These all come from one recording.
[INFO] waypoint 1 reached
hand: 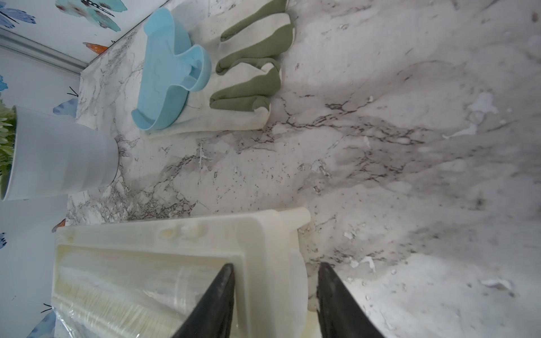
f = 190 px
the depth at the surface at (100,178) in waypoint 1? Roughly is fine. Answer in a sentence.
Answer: The surface at (100,178) in waypoint 1 has a depth from the camera of 33cm.
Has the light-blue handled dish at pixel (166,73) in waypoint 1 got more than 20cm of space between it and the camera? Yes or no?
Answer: Yes.
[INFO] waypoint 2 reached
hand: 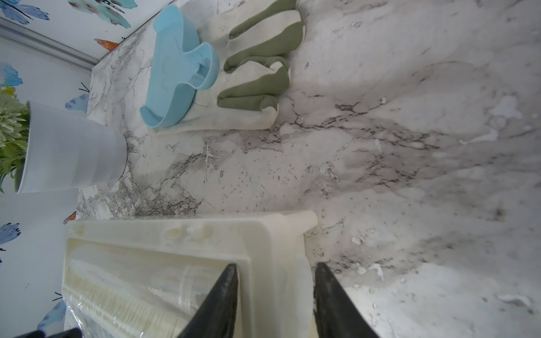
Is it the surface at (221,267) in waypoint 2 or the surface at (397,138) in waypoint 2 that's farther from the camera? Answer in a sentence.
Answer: Of the pair the surface at (221,267) in waypoint 2 and the surface at (397,138) in waypoint 2, the one farther out is the surface at (397,138) in waypoint 2.
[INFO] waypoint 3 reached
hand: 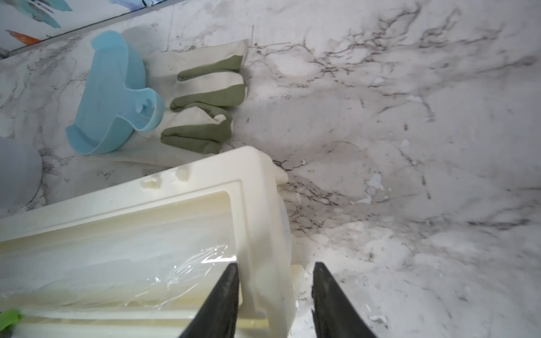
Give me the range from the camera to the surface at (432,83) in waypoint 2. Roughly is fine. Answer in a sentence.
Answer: Looking through the camera, the surface at (432,83) in waypoint 2 is about 12cm away.
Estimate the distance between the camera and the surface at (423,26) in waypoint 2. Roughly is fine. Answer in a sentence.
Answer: The camera's distance to the surface at (423,26) in waypoint 2 comes out to 12cm.
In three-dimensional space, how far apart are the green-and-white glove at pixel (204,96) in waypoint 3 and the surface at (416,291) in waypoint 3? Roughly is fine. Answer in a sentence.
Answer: distance from the green-and-white glove at pixel (204,96) in waypoint 3 to the surface at (416,291) in waypoint 3 is roughly 24cm
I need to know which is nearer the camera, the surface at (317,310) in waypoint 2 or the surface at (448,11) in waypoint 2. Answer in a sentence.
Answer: Of the surface at (317,310) in waypoint 2 and the surface at (448,11) in waypoint 2, nearest the camera position is the surface at (317,310) in waypoint 2.
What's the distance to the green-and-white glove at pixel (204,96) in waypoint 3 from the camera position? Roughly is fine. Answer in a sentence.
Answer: Along the camera's viewing axis, the green-and-white glove at pixel (204,96) in waypoint 3 is 20cm out.
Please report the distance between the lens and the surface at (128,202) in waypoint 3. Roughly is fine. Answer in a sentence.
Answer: The camera is separated from the surface at (128,202) in waypoint 3 by 12cm.
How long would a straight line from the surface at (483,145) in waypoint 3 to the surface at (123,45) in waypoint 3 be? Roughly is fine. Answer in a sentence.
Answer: The distance of the surface at (483,145) in waypoint 3 from the surface at (123,45) in waypoint 3 is about 38cm.
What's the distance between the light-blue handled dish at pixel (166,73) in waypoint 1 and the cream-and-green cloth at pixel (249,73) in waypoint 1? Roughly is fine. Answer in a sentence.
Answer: The 3D distance between the light-blue handled dish at pixel (166,73) in waypoint 1 and the cream-and-green cloth at pixel (249,73) in waypoint 1 comes to 15cm.
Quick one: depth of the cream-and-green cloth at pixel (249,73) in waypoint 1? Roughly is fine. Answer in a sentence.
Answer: From the lens, the cream-and-green cloth at pixel (249,73) in waypoint 1 is about 18cm away.
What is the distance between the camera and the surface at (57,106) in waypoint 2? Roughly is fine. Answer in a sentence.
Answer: The range from the camera to the surface at (57,106) in waypoint 2 is 50cm.
